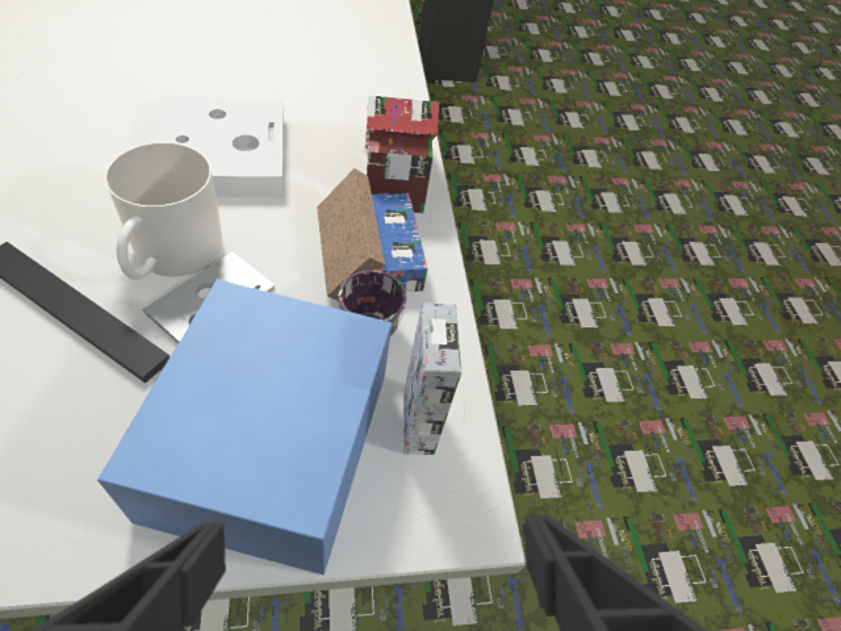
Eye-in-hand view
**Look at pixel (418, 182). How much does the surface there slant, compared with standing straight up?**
About 0°.

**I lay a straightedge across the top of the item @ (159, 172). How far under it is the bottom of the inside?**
About 10.1 centimeters.

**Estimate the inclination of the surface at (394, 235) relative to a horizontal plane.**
About 0°.

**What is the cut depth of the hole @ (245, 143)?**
About 1.8 centimeters.

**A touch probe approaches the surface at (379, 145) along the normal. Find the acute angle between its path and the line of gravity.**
About 1°.

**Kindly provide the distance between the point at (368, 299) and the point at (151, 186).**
About 27.4 centimeters.

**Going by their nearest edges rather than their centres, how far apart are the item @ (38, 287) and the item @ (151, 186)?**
About 4.0 centimeters.

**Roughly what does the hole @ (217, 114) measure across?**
About 2.3 centimeters.

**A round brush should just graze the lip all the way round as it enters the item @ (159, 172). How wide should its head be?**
About 9.7 centimeters.

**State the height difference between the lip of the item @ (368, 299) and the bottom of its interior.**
About 5.7 centimeters.

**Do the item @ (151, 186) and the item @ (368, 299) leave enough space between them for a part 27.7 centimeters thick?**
No.

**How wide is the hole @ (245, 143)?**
About 3.4 centimeters.

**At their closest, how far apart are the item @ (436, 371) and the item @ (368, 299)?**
About 5.1 centimeters.

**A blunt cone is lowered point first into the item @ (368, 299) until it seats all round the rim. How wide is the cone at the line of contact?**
About 6.2 centimeters.

